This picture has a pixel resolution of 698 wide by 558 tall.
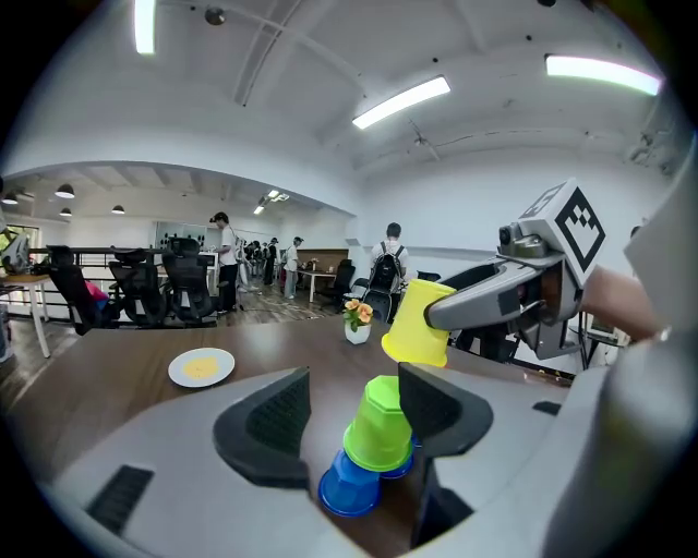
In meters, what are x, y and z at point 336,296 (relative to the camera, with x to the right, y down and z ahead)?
(-0.346, 0.313, 3.577)

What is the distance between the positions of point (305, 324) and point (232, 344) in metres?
0.301

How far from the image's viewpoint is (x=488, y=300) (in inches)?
4.02

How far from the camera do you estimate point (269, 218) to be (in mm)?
5176

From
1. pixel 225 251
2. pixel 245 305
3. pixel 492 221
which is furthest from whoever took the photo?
pixel 245 305

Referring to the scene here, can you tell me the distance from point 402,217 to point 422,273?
1.306 metres

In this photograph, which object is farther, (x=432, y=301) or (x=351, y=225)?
(x=351, y=225)

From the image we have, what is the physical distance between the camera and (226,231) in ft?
6.833

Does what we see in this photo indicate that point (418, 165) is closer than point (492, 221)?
No

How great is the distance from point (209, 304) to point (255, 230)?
4464mm

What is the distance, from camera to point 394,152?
2.383 m

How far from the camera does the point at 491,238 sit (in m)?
1.789

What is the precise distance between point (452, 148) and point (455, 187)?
2.125ft

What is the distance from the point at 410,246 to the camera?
8.760 feet

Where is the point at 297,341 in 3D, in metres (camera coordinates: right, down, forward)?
(-0.178, 0.192, 0.503)

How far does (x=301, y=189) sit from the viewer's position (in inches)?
98.45

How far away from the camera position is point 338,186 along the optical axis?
2959 mm

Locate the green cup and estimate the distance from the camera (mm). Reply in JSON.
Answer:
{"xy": [382, 424], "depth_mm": 111}
